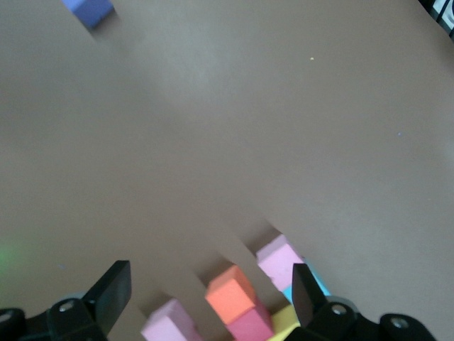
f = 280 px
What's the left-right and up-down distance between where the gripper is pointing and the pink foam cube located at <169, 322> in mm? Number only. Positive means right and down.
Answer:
-95, 225
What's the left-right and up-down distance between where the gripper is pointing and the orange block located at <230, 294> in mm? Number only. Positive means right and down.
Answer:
13, 169
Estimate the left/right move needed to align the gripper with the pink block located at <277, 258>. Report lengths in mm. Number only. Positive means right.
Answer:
89
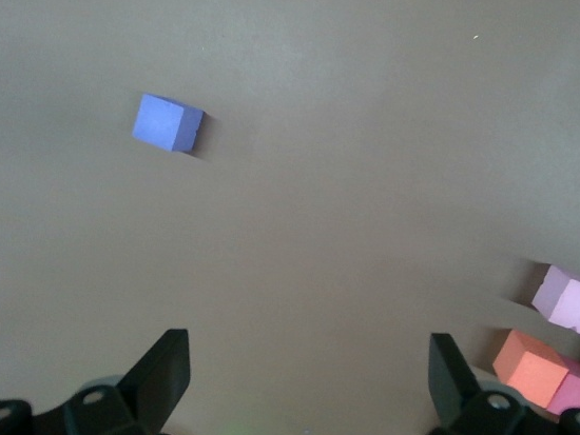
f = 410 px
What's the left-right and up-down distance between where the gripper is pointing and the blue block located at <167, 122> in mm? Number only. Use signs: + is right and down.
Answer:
-208, -131
